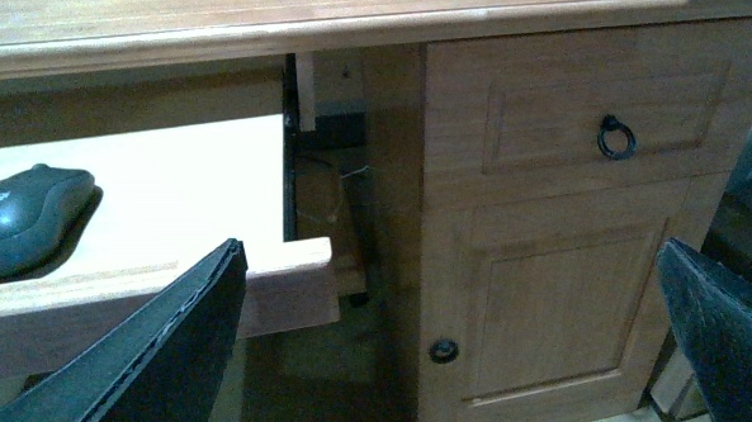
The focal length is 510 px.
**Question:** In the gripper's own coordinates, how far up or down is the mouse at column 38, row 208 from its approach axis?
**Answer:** 3.6 inches down

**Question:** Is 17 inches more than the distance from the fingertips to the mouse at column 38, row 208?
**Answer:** yep

